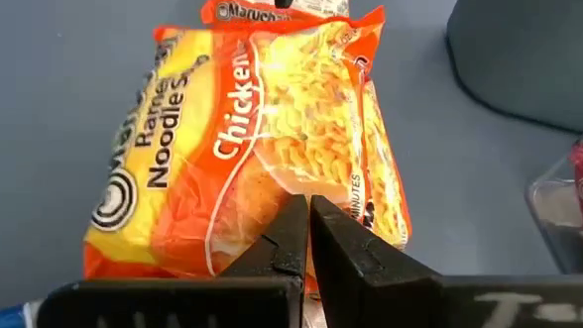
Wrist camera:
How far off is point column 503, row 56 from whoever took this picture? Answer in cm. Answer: about 25.3 cm
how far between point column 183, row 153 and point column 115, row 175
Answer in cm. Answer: about 2.7 cm
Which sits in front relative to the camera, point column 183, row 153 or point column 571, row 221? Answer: point column 183, row 153
